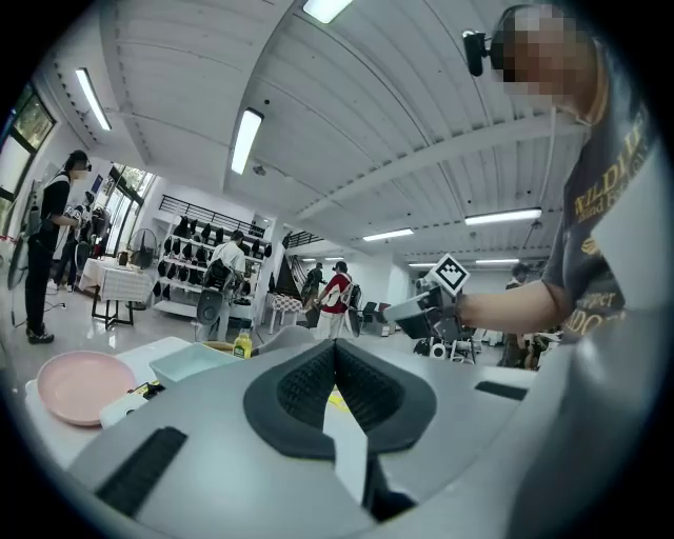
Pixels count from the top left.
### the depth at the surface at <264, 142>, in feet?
5.9ft from the camera.

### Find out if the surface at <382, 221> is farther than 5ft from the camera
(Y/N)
Y

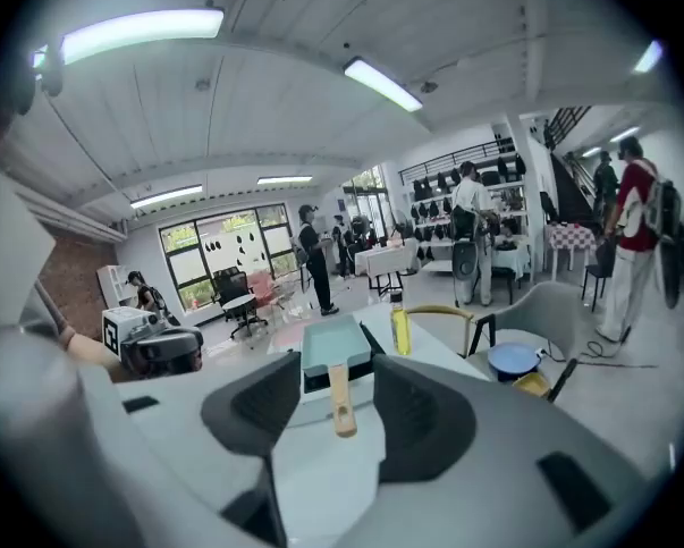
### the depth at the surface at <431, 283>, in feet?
9.5ft from the camera.

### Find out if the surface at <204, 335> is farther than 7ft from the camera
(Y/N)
Y

